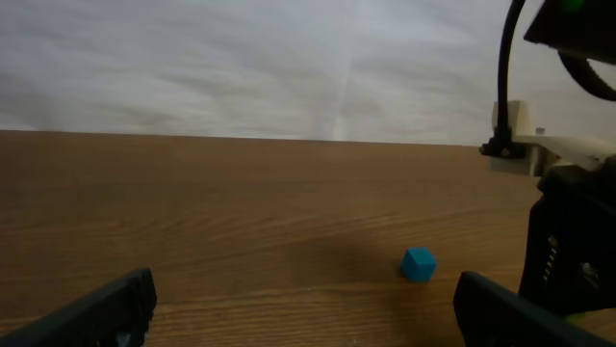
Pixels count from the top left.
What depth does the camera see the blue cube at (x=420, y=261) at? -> roughly 35.3 cm
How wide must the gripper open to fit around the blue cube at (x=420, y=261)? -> roughly 3.7 cm
